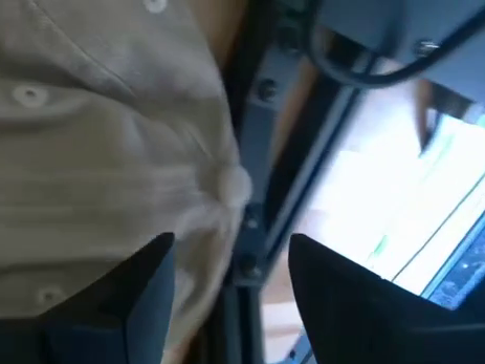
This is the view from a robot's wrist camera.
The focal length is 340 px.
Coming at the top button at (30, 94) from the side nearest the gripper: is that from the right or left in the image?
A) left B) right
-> B)
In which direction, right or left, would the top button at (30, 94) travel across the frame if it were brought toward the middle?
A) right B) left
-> A)
